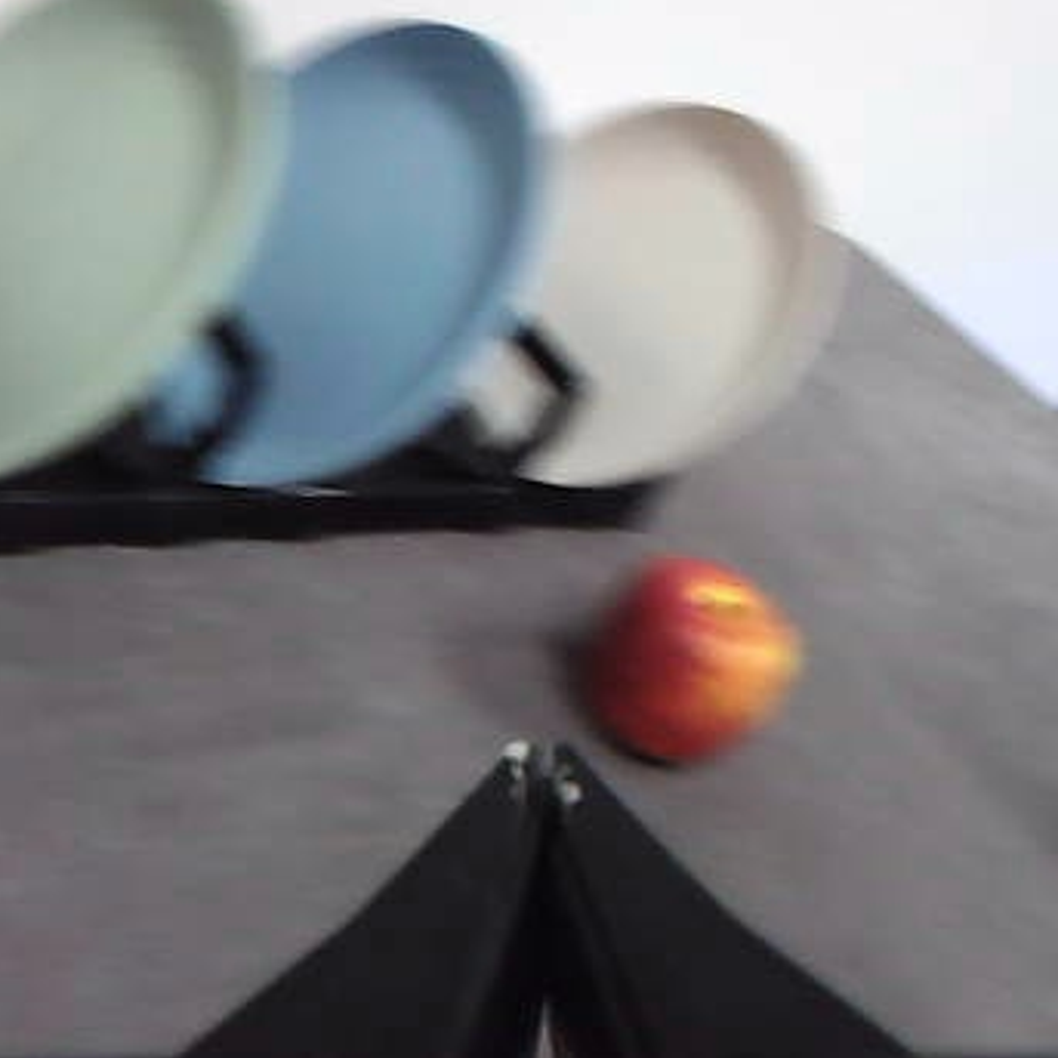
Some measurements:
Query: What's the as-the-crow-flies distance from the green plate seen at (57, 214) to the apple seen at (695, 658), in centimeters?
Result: ~27.9 cm.
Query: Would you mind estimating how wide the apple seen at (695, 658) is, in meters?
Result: ~0.081 m.
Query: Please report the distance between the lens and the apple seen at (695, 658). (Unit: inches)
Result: ~20.0 in.
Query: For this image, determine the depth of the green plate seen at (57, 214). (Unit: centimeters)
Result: ~50.0 cm.
